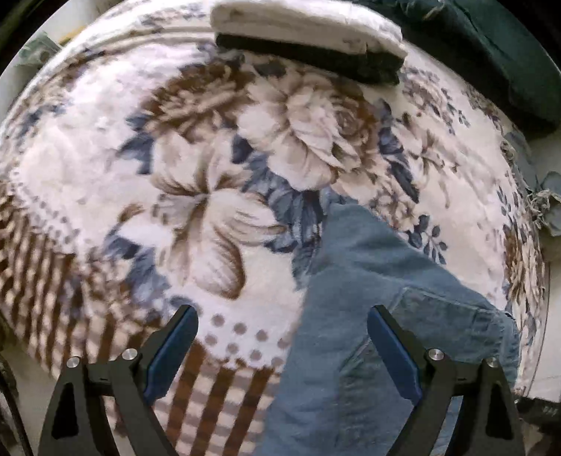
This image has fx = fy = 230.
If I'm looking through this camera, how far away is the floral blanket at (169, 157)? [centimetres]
About 20.4 centimetres
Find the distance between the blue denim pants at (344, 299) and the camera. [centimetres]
About 18.9 centimetres
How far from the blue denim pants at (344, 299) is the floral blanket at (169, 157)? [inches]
About 8.6 inches
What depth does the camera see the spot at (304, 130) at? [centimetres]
About 23.5 centimetres
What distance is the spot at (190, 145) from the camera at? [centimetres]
About 21.2 centimetres
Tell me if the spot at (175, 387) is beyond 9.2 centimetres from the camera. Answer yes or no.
Yes
